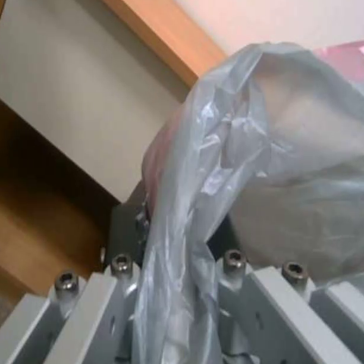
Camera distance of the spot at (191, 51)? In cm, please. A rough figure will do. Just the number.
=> 35
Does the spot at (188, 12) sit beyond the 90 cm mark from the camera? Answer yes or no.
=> no
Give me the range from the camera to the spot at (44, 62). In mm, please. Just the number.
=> 308
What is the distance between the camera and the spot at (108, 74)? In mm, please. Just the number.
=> 312
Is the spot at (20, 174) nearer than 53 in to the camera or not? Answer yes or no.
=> yes
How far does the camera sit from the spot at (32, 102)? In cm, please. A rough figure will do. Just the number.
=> 33
